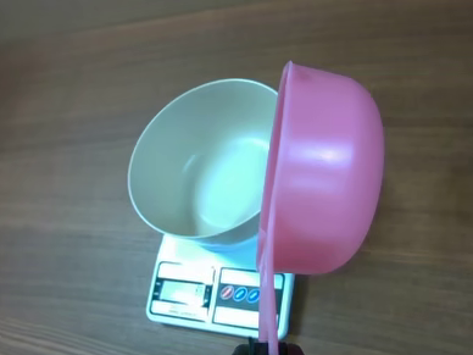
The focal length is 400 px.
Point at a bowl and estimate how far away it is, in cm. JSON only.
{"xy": [195, 176], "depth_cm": 43.0}
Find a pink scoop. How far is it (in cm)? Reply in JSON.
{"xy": [326, 156], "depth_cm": 10.5}
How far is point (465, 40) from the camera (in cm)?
44.7
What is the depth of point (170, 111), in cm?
39.8
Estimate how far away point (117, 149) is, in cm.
54.9
